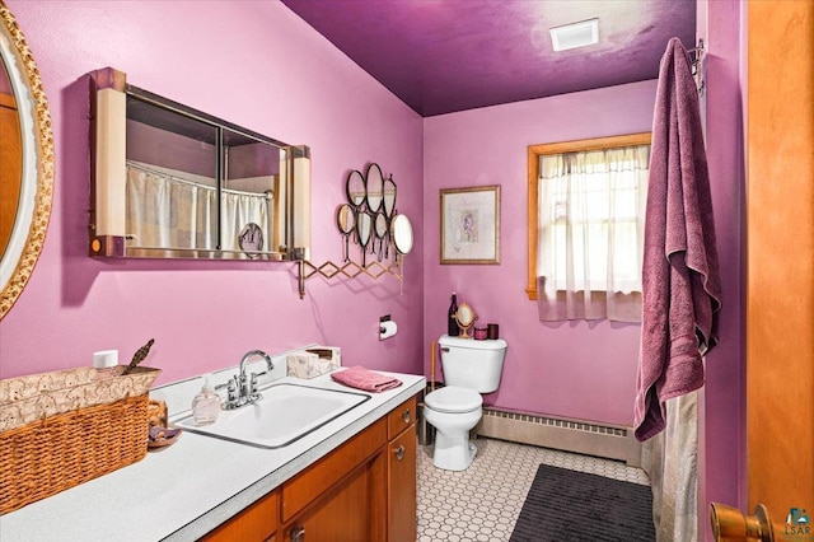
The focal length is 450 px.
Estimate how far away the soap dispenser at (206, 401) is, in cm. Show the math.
Edge pixels: (213, 387), (195, 423)
True size ≈ 13.1 cm
Size in pixels = √((213 - 195)² + (423 - 387)²) = 40 px
Depth = focal length × true size / size in pixels = 450 × 13.1 / 40 = 147.4 cm
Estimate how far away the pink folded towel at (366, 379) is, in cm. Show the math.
Edge pixels: (337, 370), (395, 388)
True size ≈ 25.7 cm
Size in pixels = √((395 - 337)² + (388 - 370)²) = 61 px
Depth = focal length × true size / size in pixels = 450 × 25.7 / 61 = 189.6 cm
